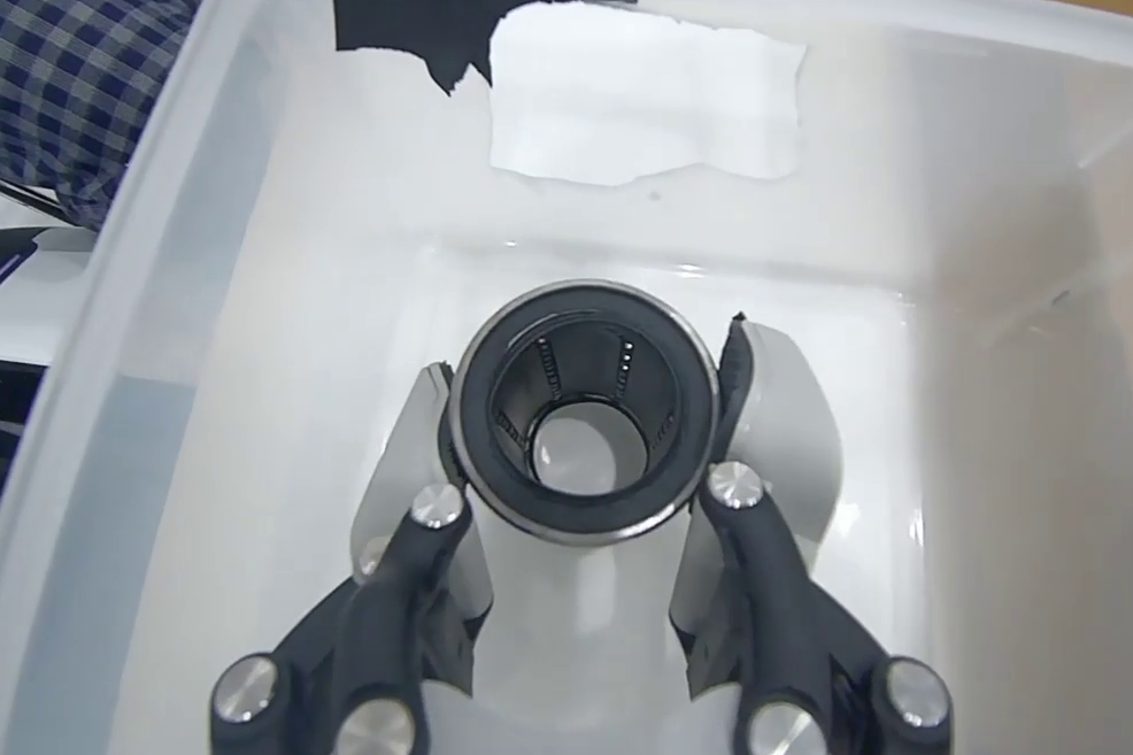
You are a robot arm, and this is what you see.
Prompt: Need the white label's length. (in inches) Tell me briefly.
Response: I'd put the white label at 2.7 in.

